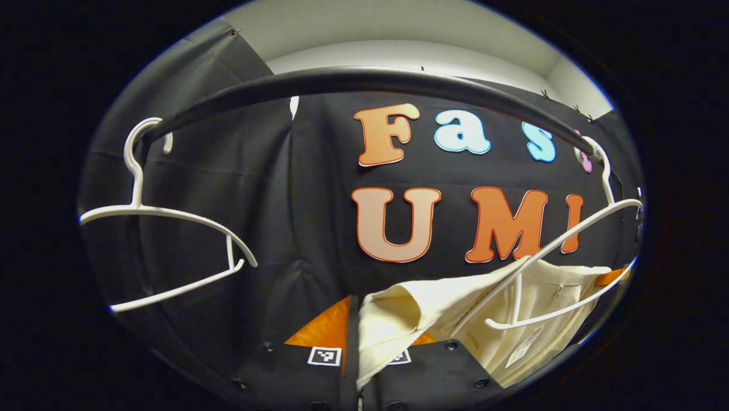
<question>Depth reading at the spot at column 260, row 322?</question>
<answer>about 0.49 metres</answer>
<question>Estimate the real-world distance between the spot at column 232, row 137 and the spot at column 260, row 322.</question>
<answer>about 0.77 metres</answer>
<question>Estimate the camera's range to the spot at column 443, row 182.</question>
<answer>about 0.60 metres</answer>
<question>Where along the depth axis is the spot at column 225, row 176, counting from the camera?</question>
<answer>about 0.46 metres</answer>
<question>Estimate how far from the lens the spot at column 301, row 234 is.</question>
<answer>about 0.73 metres</answer>
